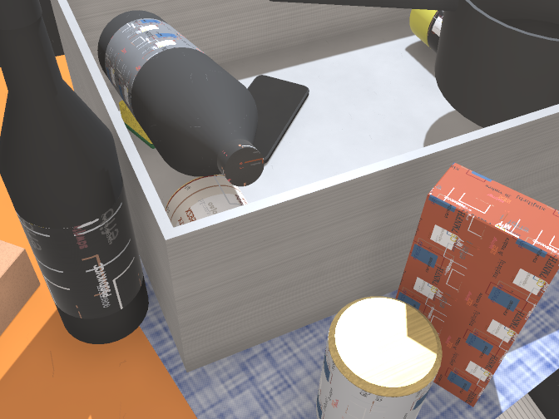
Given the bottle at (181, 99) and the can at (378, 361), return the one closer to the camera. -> the can
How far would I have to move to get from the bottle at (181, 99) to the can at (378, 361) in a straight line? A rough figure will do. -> around 23 cm
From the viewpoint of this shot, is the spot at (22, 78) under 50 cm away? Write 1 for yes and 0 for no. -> 1
